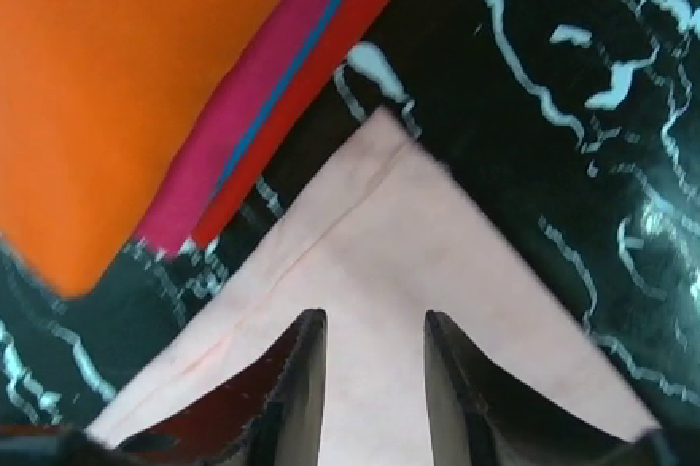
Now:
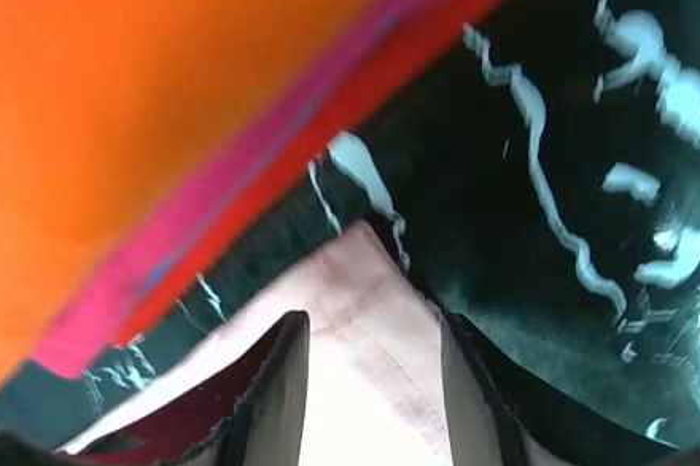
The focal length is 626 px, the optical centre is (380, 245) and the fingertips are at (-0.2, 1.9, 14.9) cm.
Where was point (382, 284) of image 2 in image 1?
[399, 151]
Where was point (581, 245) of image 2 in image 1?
[544, 92]
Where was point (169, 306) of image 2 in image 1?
[234, 213]
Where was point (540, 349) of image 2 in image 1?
[525, 184]
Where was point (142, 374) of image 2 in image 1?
[218, 279]
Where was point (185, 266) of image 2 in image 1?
[245, 168]
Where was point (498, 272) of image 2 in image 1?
[486, 128]
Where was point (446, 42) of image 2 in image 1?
out of view
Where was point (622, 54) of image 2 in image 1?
out of view
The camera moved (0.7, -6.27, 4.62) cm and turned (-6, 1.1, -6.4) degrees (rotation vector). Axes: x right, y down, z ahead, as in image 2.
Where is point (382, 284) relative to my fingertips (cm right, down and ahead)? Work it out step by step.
In image 1: (399, 151)
Lens distortion: small
Corrected for the turn = (399, 151) rotated by (6, -1.1, 6.4) degrees = (402, 85)
Shift in y = 85 - 284 = -199 px
Pixels from centre = 85 - 245 = -160 px
Depth = (focal length · move down - pixels from centre · move ahead) / shift = (626 · (-6.27) - (-160) · 4.62) / (-199) = (-3925.02 - (-739.2)) / (-199) = -3185.82 / (-199) = 16.0 cm
Right of the camera = (x - centre x) · depth / focal length = (382 - 380) · 16.0 / 626 = 0.1 cm
Down from the camera = (y - centre y) · depth / focal length = (284 - 245) · 16.0 / 626 = 1.0 cm
Offset = (right, down, depth) - fingertips = (0.1, 1.0, 16.0) - (-0.2, 1.9, 14.9) = (0.3, -0.9, 1.1) cm
Would closing now pinch that exact spot? maybe
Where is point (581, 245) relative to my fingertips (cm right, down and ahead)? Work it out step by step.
In image 1: (544, 92)
Lens distortion: small
Corrected for the turn = (544, 92) rotated by (6, -1.1, 6.4) degrees = (556, 41)
Shift in y = 41 - 245 = -204 px
Pixels from centre = 41 - 245 = -204 px
Depth = (focal length · move down - pixels from centre · move ahead) / shift = (626 · (-6.27) - (-204) · 4.62) / (-204) = (-3925.02 - (-942.48)) / (-204) = -2982.54 / (-204) = 14.6 cm
Right of the camera = (x - centre x) · depth / focal length = (581 - 380) · 14.6 / 626 = 4.7 cm
Down from the camera = (y - centre y) · depth / focal length = (245 - 245) · 14.6 / 626 = 0.0 cm
Offset = (right, down, depth) - fingertips = (4.7, 0.0, 14.6) - (-0.2, 1.9, 14.9) = (4.9, -1.9, -0.3) cm
Would closing now pinch that exact spot? maybe
